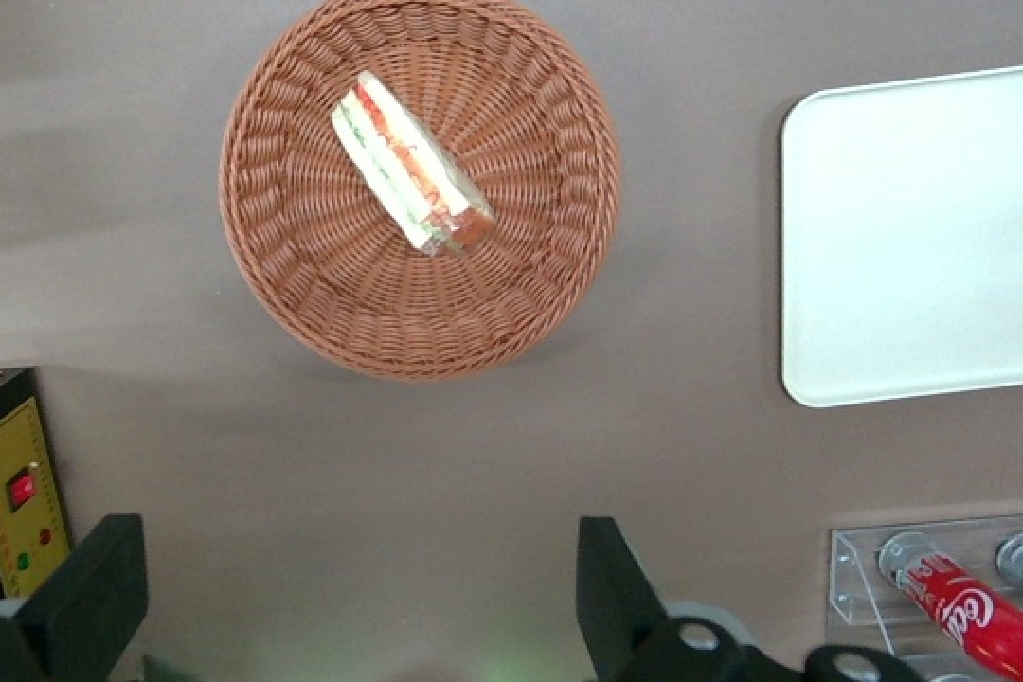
The sandwich width? Use a full sentence. -> The sandwich is roughly 5.3 cm across.
I'm about to grab the basket. How wide is it? Use a full sentence. -> The breadth of the basket is about 29.4 cm.
I'm trying to figure out if the sandwich or the basket is closer to the camera. Which? Use a full sentence. -> Of the sandwich and the basket, the lower depth value goes to the sandwich.
